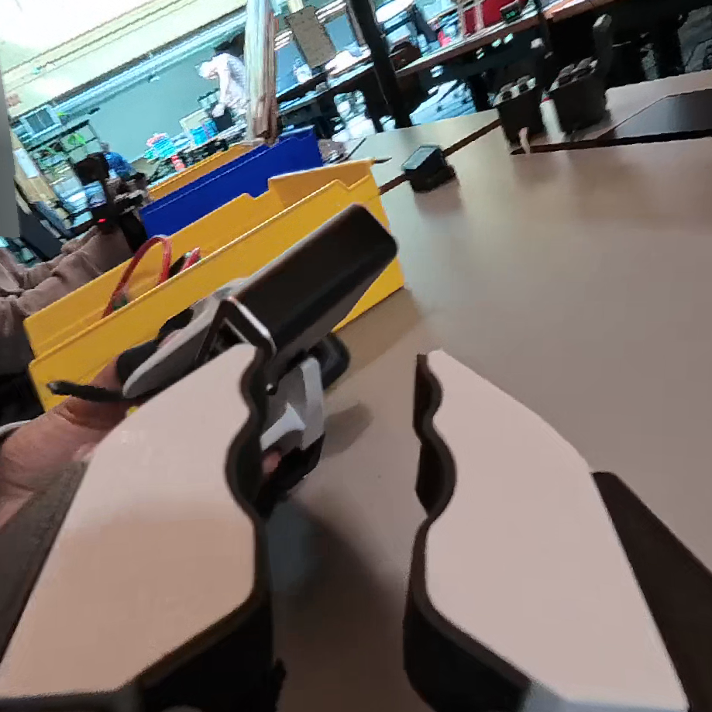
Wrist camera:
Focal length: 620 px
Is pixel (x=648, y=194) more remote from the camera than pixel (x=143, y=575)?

yes

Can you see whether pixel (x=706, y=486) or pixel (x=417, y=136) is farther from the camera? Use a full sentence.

For pixel (x=706, y=486) versus pixel (x=417, y=136), the deeper object is pixel (x=417, y=136).

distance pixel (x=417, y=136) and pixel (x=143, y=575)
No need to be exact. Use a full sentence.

A string stretched from pixel (x=417, y=136) to pixel (x=143, y=575) would measure 115 cm.

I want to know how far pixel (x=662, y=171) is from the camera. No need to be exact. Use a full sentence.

Relative to the camera, pixel (x=662, y=171) sits at a depth of 49 cm.

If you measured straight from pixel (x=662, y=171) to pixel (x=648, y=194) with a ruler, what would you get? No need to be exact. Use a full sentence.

A string stretched from pixel (x=662, y=171) to pixel (x=648, y=194) would measure 4 cm.

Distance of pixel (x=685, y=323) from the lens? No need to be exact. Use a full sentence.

By my estimate, pixel (x=685, y=323) is 31 cm from the camera.

